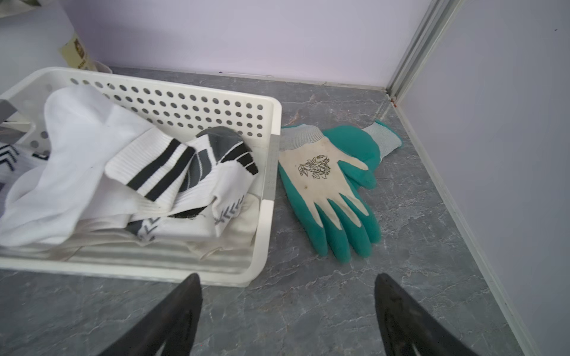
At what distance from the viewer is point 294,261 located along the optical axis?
0.759 ft

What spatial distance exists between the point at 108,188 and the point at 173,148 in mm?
66

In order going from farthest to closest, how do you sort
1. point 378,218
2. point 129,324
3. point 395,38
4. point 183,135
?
point 395,38 → point 183,135 → point 378,218 → point 129,324

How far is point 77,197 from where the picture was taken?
6.52 inches

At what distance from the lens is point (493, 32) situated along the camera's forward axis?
304 mm

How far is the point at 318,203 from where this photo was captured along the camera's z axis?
0.253 metres

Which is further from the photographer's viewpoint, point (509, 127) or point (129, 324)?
point (509, 127)

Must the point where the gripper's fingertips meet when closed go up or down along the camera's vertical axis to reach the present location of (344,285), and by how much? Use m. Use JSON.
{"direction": "down", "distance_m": 0.066}

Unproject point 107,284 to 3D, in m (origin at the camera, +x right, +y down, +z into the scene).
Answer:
(-0.179, 0.104, 0.199)

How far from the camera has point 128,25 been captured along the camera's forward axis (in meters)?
0.372

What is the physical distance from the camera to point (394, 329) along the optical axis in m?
0.081

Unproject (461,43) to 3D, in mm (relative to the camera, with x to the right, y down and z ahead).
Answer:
(307, -212, 349)

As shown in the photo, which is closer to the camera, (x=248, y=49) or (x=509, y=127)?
(x=509, y=127)

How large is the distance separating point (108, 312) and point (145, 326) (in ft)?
0.617

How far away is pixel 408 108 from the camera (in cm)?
45.0

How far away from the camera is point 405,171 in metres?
0.334

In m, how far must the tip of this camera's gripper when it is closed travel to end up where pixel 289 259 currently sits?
0.142

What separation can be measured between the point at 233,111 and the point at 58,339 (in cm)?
27.0

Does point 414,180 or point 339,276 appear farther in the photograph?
point 414,180

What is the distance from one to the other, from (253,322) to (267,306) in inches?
0.70

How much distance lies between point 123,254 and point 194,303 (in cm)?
18.3

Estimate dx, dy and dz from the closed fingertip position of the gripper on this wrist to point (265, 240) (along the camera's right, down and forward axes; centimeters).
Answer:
(-1.7, -0.1, 6.4)

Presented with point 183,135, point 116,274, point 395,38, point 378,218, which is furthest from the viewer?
point 395,38

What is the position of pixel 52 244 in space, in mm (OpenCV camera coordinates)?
(-181, 52, 155)

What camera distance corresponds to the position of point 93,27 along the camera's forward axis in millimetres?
371

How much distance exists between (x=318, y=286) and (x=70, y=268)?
0.209 metres

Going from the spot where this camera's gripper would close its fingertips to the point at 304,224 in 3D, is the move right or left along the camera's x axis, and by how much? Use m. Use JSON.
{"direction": "right", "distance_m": 0.022}
